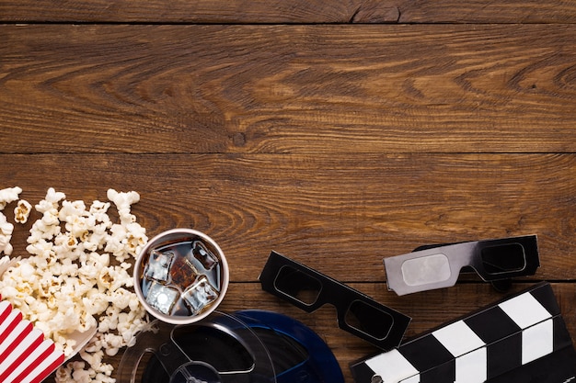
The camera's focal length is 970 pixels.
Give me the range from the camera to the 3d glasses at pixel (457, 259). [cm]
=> 92.0 centimeters.
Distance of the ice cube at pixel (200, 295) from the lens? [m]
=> 0.903 meters.
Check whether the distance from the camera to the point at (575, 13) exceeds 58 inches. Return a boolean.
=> False
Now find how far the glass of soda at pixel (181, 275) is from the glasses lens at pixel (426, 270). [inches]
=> 9.1 inches.
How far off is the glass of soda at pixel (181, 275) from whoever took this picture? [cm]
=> 91.0 centimeters.
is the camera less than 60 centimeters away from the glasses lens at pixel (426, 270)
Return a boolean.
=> False
